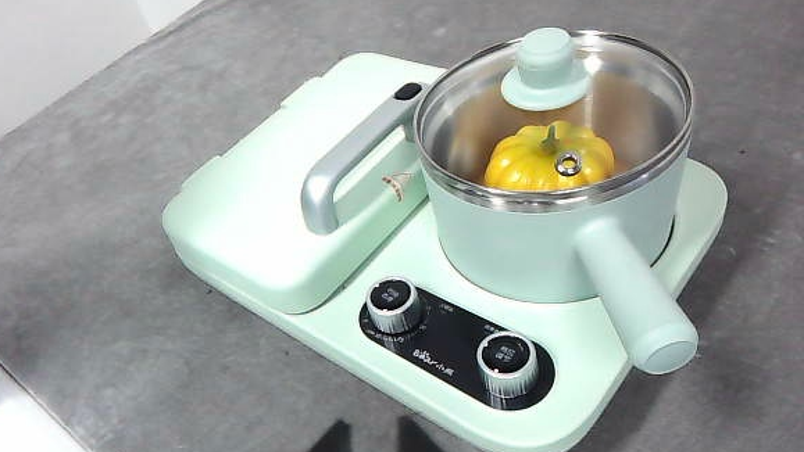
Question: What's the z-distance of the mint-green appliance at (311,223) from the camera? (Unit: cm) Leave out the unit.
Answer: 42.2

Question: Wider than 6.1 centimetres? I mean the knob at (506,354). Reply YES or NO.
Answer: NO.

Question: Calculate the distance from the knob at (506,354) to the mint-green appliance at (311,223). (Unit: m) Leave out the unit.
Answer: 0.158

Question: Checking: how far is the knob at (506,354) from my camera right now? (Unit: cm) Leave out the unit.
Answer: 35.2

